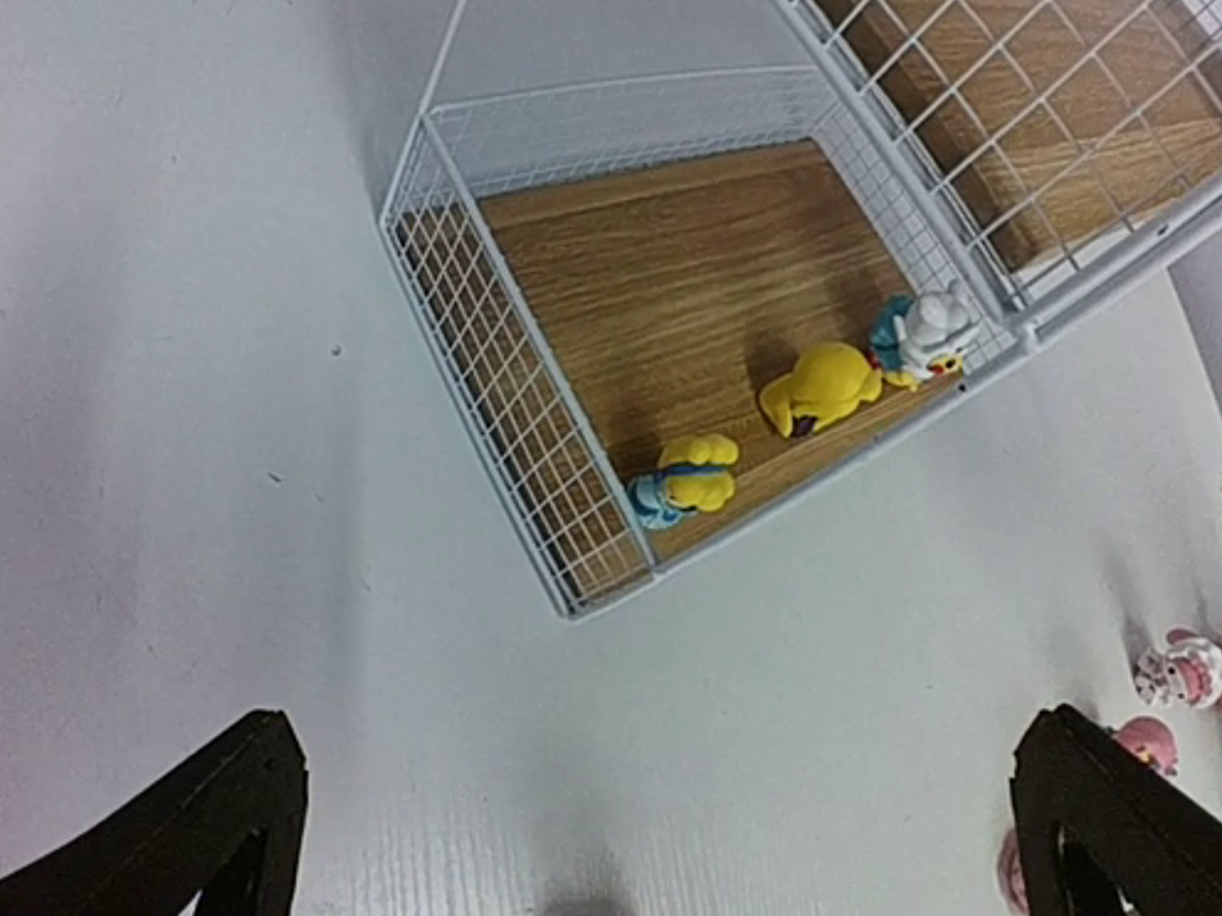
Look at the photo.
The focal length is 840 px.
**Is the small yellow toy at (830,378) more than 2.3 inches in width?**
nope

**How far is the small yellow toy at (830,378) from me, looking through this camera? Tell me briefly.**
14.7 inches from the camera.

